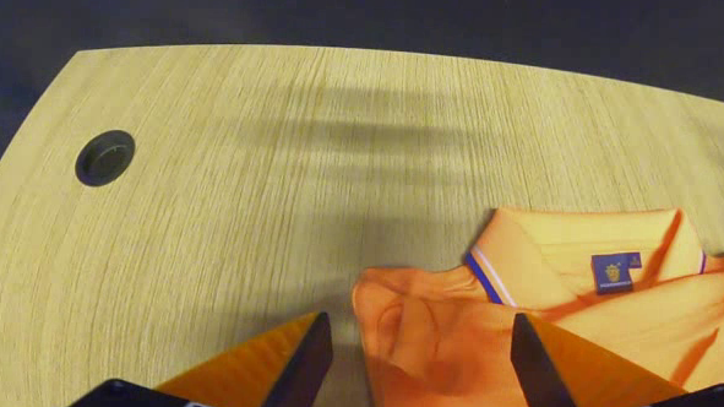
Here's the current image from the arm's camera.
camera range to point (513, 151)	273 millimeters
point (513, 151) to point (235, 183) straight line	202 millimeters
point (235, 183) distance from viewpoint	260 millimeters
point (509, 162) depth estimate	267 millimeters
